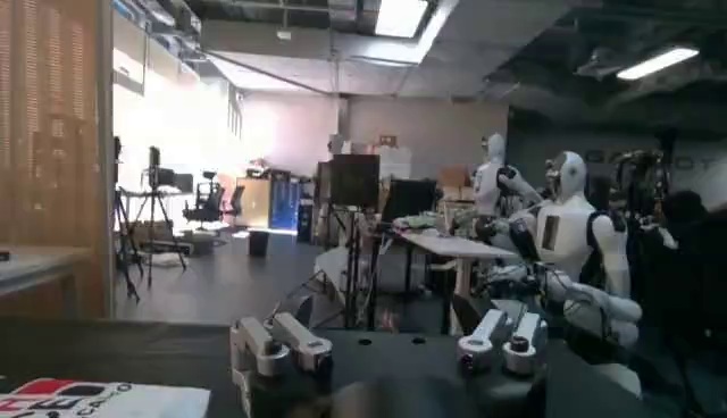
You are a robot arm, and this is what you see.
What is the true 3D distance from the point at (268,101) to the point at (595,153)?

It's about 21.3 ft.

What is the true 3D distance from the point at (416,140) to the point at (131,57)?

It's about 15.8 ft.

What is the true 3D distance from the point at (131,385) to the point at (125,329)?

It's about 0.6 ft.

